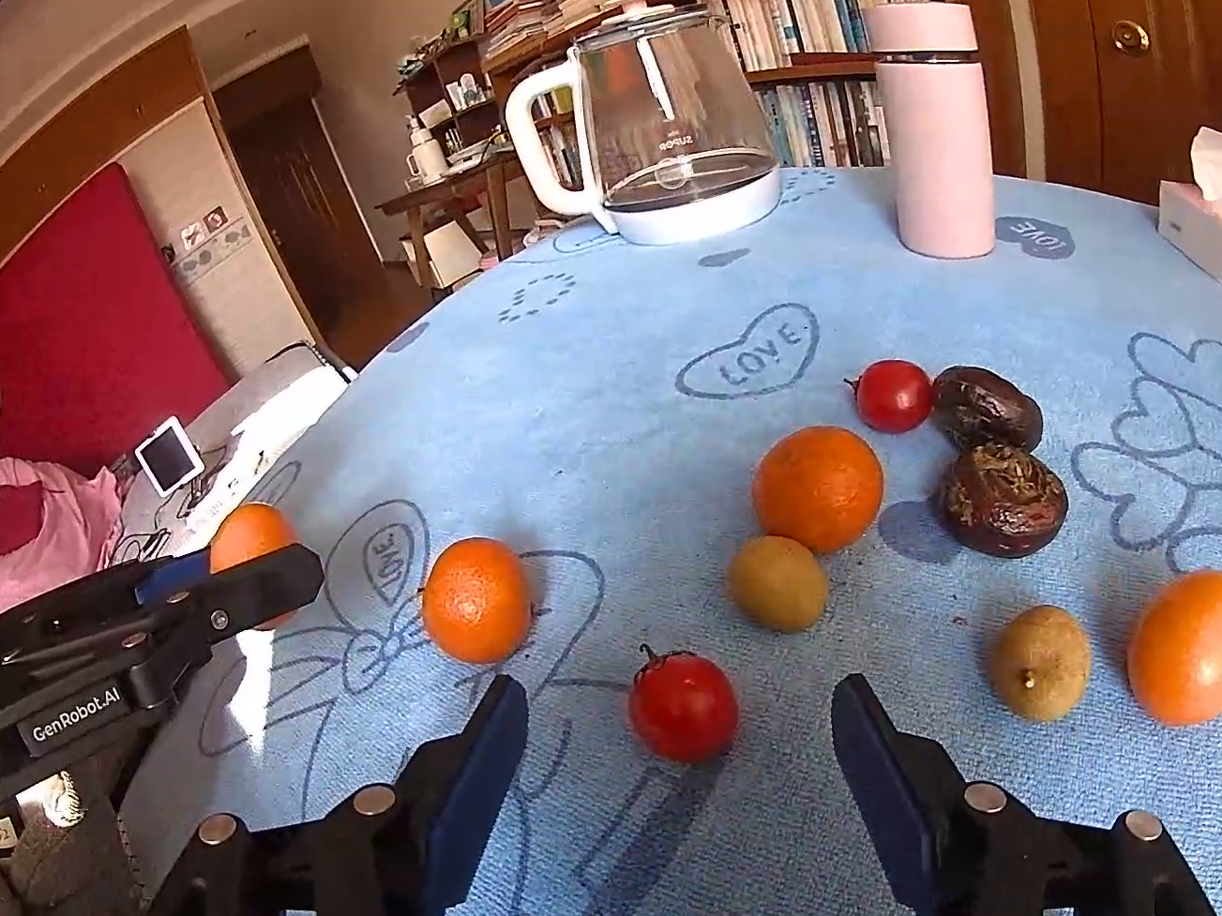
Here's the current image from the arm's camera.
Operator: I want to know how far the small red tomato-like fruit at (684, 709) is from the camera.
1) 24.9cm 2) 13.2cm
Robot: 2)
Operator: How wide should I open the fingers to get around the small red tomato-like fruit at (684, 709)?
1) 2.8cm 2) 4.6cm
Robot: 1)
